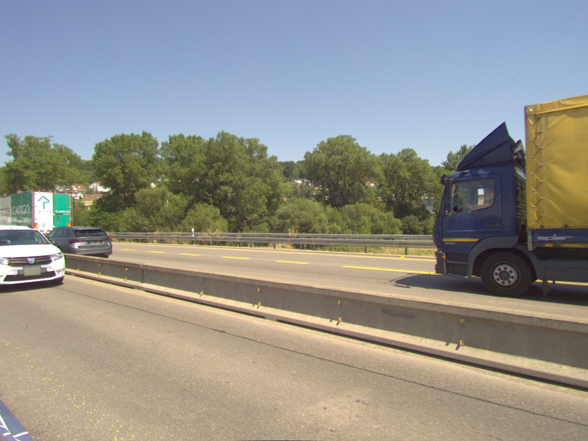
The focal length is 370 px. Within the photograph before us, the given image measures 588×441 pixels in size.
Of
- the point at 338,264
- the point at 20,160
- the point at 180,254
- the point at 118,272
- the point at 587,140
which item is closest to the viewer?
the point at 587,140

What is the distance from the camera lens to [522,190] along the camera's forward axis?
23.4 ft

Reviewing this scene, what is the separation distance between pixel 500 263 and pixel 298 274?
494 centimetres

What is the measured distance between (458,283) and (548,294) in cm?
173

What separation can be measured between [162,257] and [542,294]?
46.3 feet

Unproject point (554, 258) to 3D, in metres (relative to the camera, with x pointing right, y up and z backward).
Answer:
(5.06, -0.72, -7.30)

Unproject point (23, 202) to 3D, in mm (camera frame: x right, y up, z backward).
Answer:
(-20332, 1294, -26851)

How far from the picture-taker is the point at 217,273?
10650 mm

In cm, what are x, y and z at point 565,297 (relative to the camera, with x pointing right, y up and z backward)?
(495, -138, -689)

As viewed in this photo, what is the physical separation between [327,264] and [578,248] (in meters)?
7.29

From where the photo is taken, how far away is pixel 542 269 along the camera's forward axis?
689cm

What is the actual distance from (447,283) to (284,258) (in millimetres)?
7557

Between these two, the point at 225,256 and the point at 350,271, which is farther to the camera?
the point at 225,256

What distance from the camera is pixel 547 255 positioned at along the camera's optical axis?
7326mm

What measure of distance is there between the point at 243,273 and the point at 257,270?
0.90m

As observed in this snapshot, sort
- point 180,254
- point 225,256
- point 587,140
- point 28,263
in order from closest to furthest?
point 587,140, point 28,263, point 225,256, point 180,254

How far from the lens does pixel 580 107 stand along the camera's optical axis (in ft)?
21.4

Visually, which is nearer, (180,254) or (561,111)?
(561,111)

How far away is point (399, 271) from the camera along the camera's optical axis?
10.8m

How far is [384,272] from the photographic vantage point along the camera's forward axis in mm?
10516

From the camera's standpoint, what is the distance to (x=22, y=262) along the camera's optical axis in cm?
930

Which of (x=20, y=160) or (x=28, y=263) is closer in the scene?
(x=28, y=263)

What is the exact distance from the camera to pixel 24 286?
853cm
